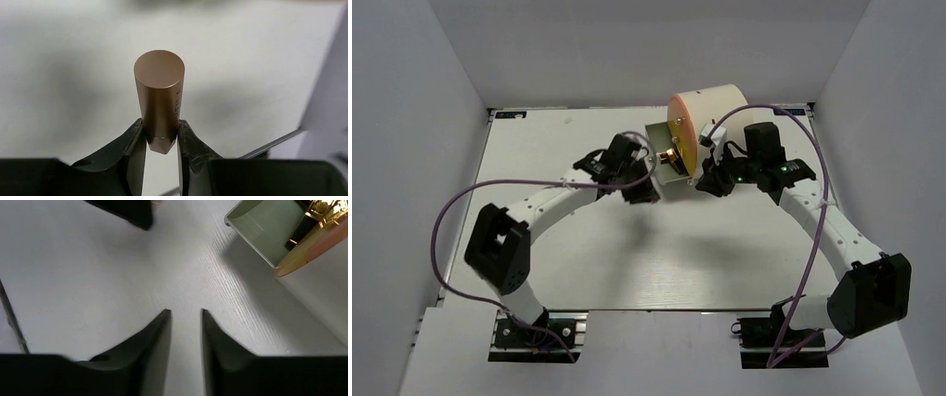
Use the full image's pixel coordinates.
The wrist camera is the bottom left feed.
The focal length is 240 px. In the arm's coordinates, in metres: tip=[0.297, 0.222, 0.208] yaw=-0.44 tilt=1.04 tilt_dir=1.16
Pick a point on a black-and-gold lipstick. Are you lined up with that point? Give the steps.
Black-and-gold lipstick: pixel (313, 204)
Where the gripper would land, going straight down: (198, 321)
Gap right in the picture ≈ 0.145 m
Gap up in the picture ≈ 0.145 m
Picture right, in the arm's axes = (cos(yaw), sin(yaw)) = (cos(-0.44), sin(-0.44)) = (0.905, -0.426)
Picture up, in the arm's axes = (-sin(yaw), cos(yaw)) = (0.426, 0.905)
Move = gap right × picture right + gap up × picture up = 0.145 × (0.905, -0.426) + 0.145 × (0.426, 0.905) = (0.193, 0.069) m
Goal = tip + move = (0.297, 0.222) + (0.193, 0.069) = (0.490, 0.291) m
Length of the move = √(0.193² + 0.069²) = 0.205 m
Lined up (within 0.02 m)? 0.205 ≥ 0.02, so no
